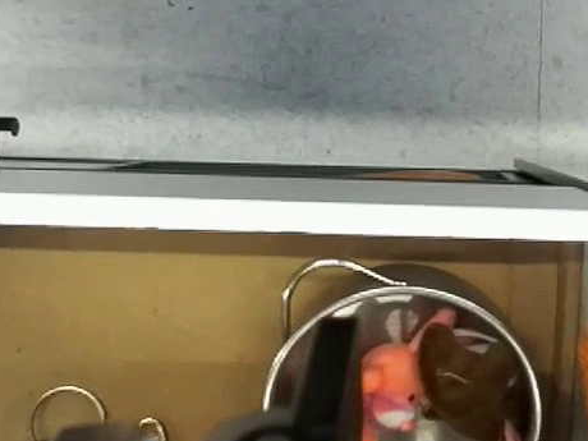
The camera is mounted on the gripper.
Question: Find the distance between the surface at (564, 97) and the camera. Roughly is fine.
Answer: Around 89 centimetres

Question: Say how much deeper the surface at (265, 131) sits than the surface at (123, 347). Roughly is fine.
Answer: Around 47 centimetres

Question: Q: distance between the surface at (564, 97) and the surface at (215, 78)? Roughly is fine.
Answer: Around 34 centimetres

Question: Estimate how far from the lens the surface at (350, 45) is. Roughly is fine.
Answer: Around 92 centimetres

